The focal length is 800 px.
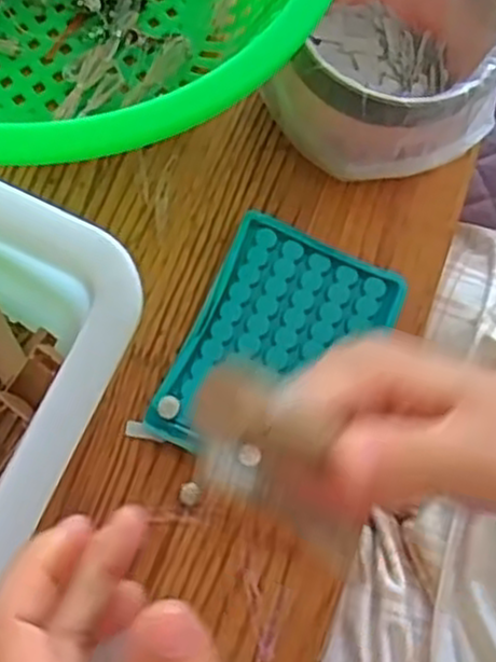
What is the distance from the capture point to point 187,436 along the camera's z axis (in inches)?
16.20

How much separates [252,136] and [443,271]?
137 mm

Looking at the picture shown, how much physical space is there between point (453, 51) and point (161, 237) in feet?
0.67

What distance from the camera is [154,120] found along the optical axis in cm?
34.3

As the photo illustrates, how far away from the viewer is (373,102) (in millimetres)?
394

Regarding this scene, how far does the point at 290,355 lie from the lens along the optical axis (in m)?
0.43

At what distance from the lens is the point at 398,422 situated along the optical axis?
234 mm

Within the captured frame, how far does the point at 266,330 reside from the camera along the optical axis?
0.43 meters

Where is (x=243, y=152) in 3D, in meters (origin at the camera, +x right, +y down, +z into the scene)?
(-0.003, -0.106, 0.467)

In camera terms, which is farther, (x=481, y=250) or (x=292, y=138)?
(x=481, y=250)

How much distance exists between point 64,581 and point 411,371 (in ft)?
0.38

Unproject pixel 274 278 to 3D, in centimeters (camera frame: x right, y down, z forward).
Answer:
(1.4, -3.0, 43.8)

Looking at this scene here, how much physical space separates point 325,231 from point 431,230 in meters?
0.06

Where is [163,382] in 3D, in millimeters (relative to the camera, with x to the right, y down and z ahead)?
(-44, 24, 417)

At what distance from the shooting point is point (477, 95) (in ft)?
1.34

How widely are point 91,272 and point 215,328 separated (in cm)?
12.4

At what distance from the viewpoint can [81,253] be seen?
31.4 cm

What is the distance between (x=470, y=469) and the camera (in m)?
0.24

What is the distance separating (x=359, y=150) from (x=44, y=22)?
210 millimetres

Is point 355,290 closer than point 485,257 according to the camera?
Yes
